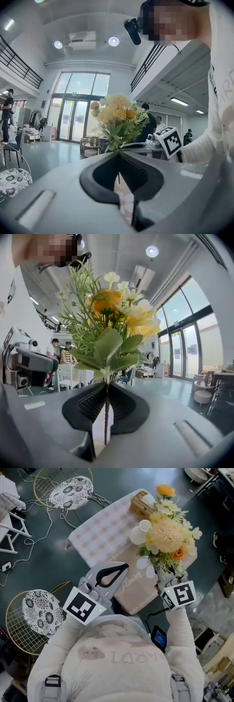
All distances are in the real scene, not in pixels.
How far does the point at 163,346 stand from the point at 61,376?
16.593 feet

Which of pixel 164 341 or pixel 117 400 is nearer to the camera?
pixel 117 400

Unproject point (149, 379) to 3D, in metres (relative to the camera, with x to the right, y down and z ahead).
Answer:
(1.639, 1.411, 3.187)

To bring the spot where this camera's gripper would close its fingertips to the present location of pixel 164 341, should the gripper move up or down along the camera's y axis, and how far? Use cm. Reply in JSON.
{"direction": "up", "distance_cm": 63.3}

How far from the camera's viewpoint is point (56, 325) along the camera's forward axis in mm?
4534

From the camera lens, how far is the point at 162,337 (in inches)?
157.34

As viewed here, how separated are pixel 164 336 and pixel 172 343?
29.50 inches

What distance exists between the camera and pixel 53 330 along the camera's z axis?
14.506 ft

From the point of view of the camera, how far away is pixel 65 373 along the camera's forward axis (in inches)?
42.02

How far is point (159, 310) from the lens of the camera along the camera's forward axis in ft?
13.029

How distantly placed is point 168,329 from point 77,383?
472.8cm

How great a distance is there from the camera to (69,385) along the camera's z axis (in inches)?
42.78

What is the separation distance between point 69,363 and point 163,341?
4.917 m

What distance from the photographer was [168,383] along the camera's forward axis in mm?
2446

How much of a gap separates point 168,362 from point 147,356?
129.5cm

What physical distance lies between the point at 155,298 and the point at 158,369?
4.169 meters

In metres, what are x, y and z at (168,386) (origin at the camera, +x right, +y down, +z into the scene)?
(1.933, 1.295, 2.116)

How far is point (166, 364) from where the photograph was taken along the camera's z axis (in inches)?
132.48

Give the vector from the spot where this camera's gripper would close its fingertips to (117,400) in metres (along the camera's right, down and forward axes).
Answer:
(0.021, 0.029, -0.007)

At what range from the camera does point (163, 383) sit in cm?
251.2

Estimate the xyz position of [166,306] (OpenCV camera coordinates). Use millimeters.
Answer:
(3049, -2650, 3335)
